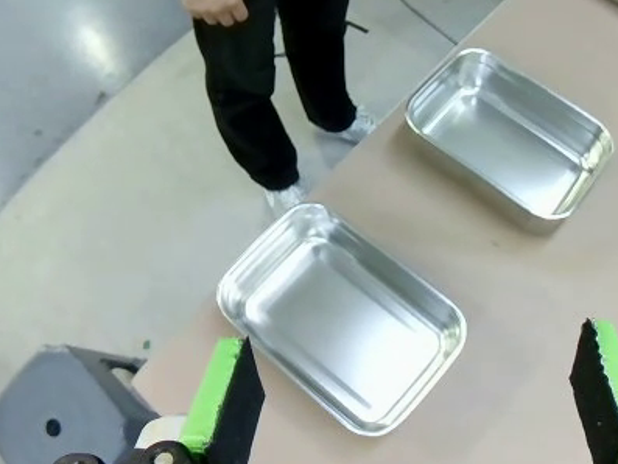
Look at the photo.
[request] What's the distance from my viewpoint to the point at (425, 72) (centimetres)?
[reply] 168.6 cm
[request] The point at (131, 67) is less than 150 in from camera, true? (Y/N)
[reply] Y
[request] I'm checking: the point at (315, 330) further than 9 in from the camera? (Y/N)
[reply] Y
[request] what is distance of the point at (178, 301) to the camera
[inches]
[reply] 58.9 in
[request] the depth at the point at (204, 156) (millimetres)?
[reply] 1658 mm
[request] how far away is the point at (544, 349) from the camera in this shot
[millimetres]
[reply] 466 mm
